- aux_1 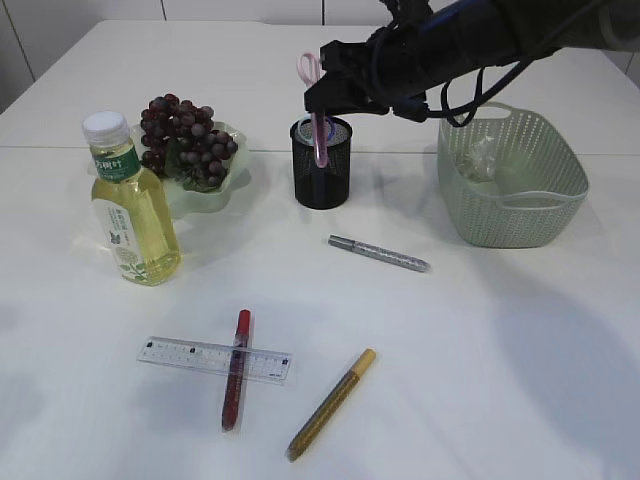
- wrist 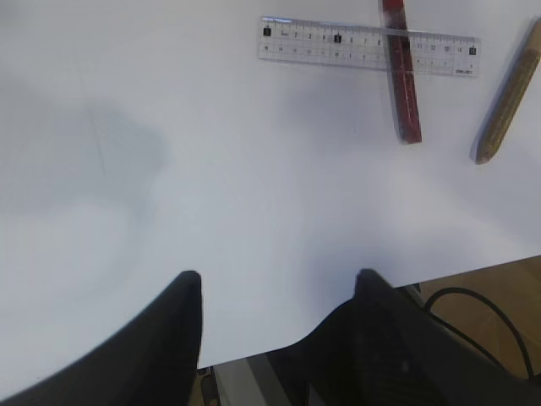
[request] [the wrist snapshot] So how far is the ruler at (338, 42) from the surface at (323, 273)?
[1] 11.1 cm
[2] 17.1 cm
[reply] 2
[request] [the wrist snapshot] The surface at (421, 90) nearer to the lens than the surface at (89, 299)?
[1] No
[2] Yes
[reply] 1
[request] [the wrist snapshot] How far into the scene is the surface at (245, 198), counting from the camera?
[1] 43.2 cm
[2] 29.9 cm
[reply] 2
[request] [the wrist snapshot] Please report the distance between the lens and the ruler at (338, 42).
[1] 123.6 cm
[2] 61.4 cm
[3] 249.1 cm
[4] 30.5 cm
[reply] 4
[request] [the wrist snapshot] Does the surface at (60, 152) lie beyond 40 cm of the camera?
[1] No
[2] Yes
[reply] 1
